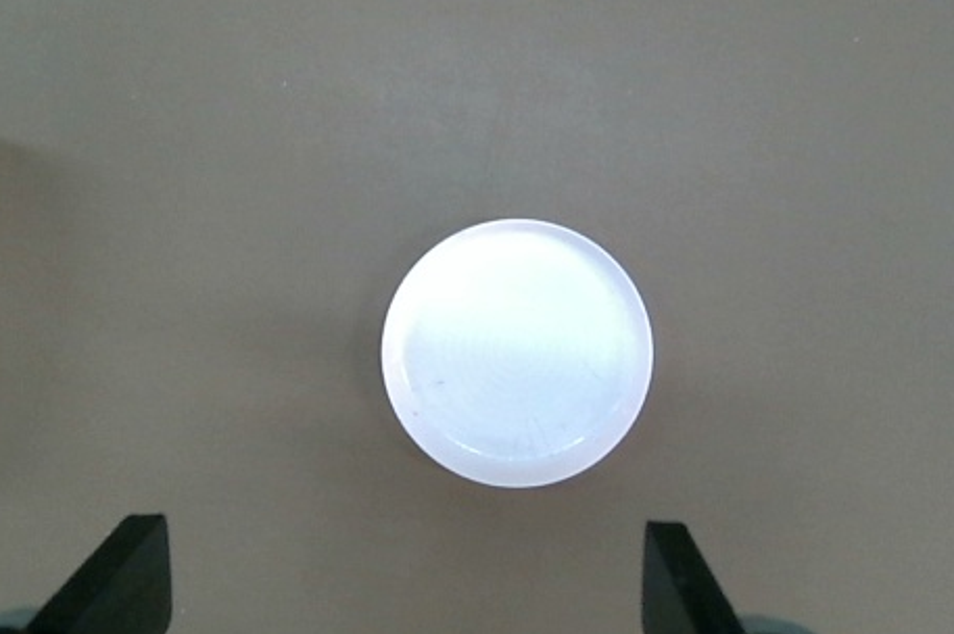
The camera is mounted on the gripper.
**Question:** how much further does the gripper need to advance to be level with the pink plate at (518,349)
1. 194 mm 2. 395 mm 3. 277 mm 4. 136 mm
**Answer:** 2.

**Question:** Do I correct left or right to get aligned with the pink plate at (518,349)?
1. left 2. right
**Answer:** 2.

